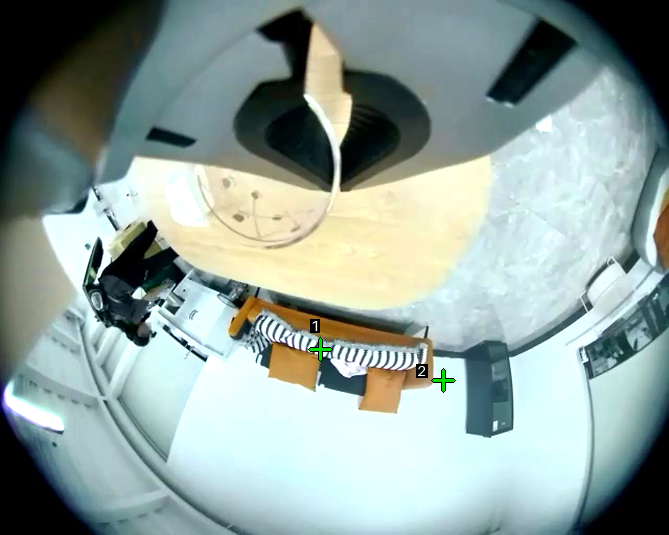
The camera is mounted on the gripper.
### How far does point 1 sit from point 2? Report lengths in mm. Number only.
1561

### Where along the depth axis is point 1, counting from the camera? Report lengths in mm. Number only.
1198

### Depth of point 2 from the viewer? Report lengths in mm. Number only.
1413

